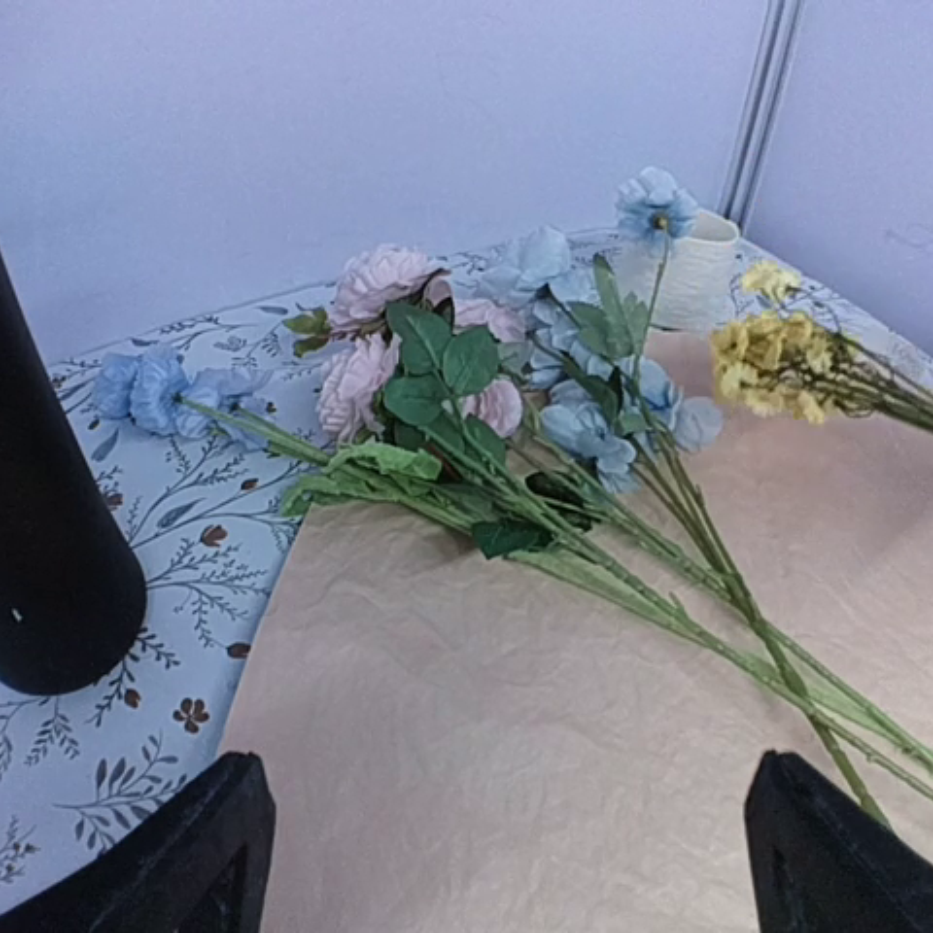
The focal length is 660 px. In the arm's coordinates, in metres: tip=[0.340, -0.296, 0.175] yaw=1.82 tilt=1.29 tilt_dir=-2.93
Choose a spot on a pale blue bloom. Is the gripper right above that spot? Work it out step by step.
Pale blue bloom: at (654, 205)
Spot straight below the gripper: (453, 931)
Gap right in the picture ≈ 0.104 m
Gap up in the picture ≈ 0.398 m
Picture right, in the arm's axes = (cos(yaw), sin(yaw)) = (cos(1.82), sin(1.82)) = (-0.247, 0.969)
Picture up, in the arm's axes = (-sin(yaw), cos(yaw)) = (-0.969, -0.247)
Move = gap right × picture right + gap up × picture up = 0.104 × (-0.247, 0.969) + 0.398 × (-0.969, -0.247) = (-0.411, 0.002) m
Target = tip + move = (0.340, -0.296) + (-0.411, 0.002) = (-0.071, -0.294) m
Distance to move = √((-0.411)² + 0.002²) = 0.411 m
Lined up (within 0.02 m)? 0.411 ≥ 0.02, so no
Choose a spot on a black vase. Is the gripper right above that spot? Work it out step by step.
Black vase: at (0, 516)
Spot straight below the gripper: (453, 931)
Gap right in the picture ≈ -0.172 m
Gap up in the picture ≈ 0.089 m
Picture right, in the arm's axes = (cos(yaw), sin(yaw)) = (cos(1.82), sin(1.82)) = (-0.247, 0.969)
Picture up, in the arm's axes = (-sin(yaw), cos(yaw)) = (-0.969, -0.247)
Move = gap right × picture right + gap up × picture up = -0.172 × (-0.247, 0.969) + 0.089 × (-0.969, -0.247) = (-0.044, -0.189) m
Target = tip + move = (0.340, -0.296) + (-0.044, -0.189) = (0.296, -0.485) m
Distance to move = √((-0.044)² + (-0.189)²) = 0.194 m
Lined up (within 0.02 m)? 0.194 ≥ 0.02, so no
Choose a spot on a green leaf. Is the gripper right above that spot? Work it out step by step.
Green leaf: at (471, 360)
Spot straight below the gripper: (453, 931)
Gap right in the picture ≈ -0.009 m (as if seen from straight overhead; perspective puts the point's pixel right of the landing spot)
Gap up in the picture ≈ 0.266 m
Picture right, in the arm's axes = (cos(yaw), sin(yaw)) = (cos(1.82), sin(1.82)) = (-0.247, 0.969)
Picture up, in the arm's axes = (-sin(yaw), cos(yaw)) = (-0.969, -0.247)
Move = gap right × picture right + gap up × picture up = -0.009 × (-0.247, 0.969) + 0.266 × (-0.969, -0.247) = (-0.256, -0.074) m
Target = tip + move = (0.340, -0.296) + (-0.256, -0.074) = (0.084, -0.370) m
Distance to move = √((-0.256)² + (-0.074)²) = 0.266 m
Lined up (within 0.02 m)? 0.266 ≥ 0.02, so no
